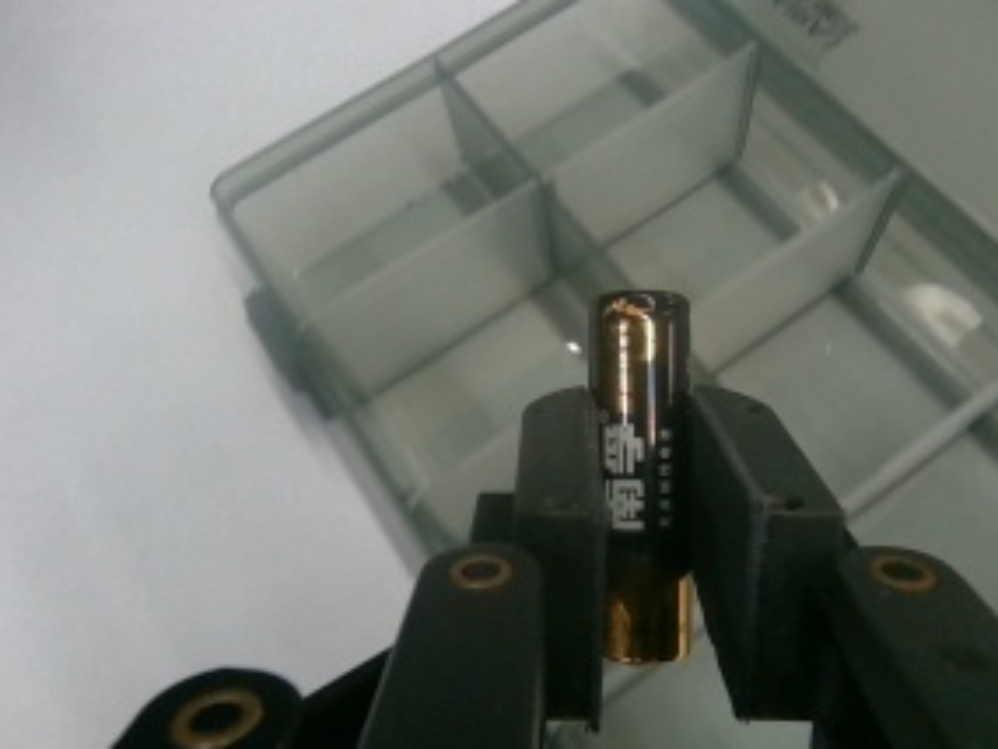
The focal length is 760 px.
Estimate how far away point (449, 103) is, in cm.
19.7
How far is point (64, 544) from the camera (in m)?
0.195
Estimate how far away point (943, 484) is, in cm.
17.8
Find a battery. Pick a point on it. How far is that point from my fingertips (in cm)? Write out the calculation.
Where the fingertips would meet: pixel (629, 463), depth ≈ 11.2 cm
Battery: pixel (639, 320), depth ≈ 9.9 cm
Forward = object depth − fingertip depth = 9.9 − 11.2 = -1.3 cm
Right of the fingertips ≈ 0.0 cm
Down from the fingertips ≈ -1.9 cm
Straight-line distance = √(forward² + right² + down²) = √((-1.3)² + 0.0² + (-1.9)²) = 2.3 cm
